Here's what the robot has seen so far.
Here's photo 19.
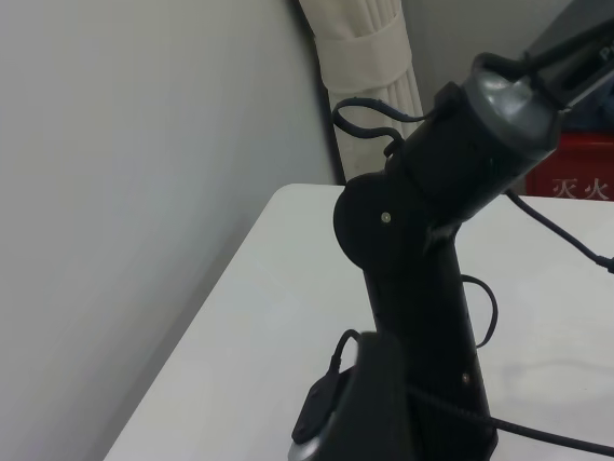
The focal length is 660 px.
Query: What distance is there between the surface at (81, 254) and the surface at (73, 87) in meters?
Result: 0.193m
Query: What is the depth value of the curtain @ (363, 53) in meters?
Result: 1.350m
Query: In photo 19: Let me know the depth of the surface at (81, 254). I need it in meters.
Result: 0.795m
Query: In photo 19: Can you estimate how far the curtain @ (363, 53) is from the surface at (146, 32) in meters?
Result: 0.576m
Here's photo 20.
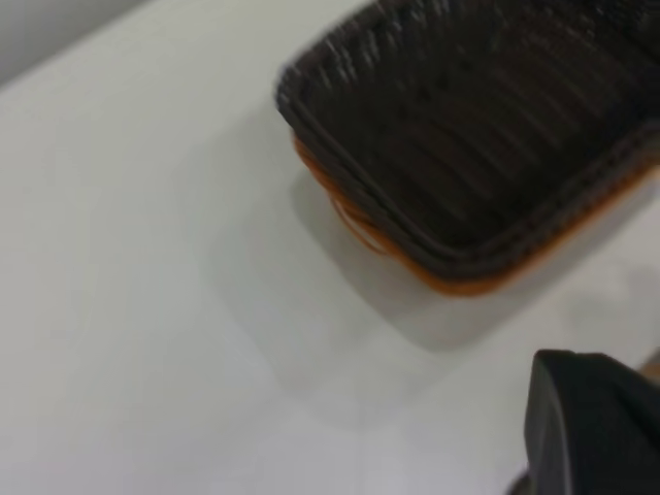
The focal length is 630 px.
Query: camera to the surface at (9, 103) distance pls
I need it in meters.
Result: 0.570m
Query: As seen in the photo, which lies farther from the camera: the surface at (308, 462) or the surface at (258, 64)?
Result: the surface at (258, 64)
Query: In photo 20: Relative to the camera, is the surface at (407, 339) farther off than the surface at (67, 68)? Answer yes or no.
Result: no
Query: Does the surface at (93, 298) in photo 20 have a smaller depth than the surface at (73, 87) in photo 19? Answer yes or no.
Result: yes
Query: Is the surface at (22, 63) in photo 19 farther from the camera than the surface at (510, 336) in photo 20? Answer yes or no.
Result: yes
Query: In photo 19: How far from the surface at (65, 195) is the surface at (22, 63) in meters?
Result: 0.151m
